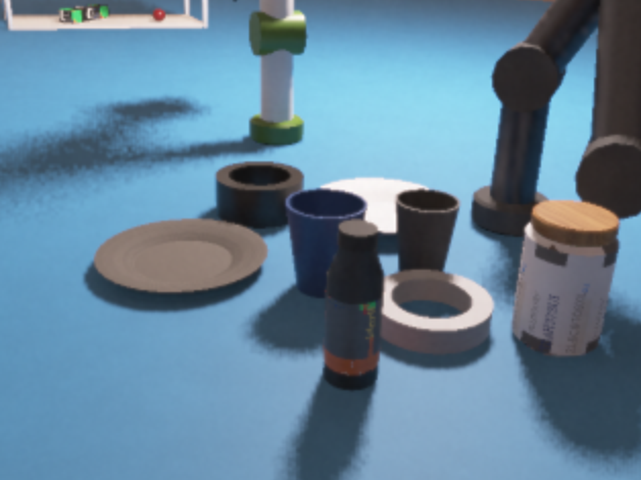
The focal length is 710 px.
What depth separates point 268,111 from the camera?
3.740 feet

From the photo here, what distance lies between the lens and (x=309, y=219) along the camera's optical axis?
64.8cm

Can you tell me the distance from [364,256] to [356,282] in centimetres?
2.0

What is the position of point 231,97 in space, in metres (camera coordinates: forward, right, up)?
(1.439, -0.179, 0.290)

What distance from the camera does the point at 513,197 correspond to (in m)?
0.838

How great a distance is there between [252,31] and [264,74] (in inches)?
2.70

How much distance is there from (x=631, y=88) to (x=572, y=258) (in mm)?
201

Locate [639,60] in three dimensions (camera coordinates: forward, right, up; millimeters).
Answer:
(653, 306, 172)

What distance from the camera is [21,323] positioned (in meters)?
0.638

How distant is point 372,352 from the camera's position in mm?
550

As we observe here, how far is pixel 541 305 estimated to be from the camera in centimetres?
59.0

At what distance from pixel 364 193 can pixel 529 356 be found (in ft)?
1.254

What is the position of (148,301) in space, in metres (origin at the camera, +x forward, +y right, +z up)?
(0.679, -0.162, -0.058)

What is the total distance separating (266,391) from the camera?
0.556 meters

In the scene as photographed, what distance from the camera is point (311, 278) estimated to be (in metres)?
0.682

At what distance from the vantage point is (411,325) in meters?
0.603
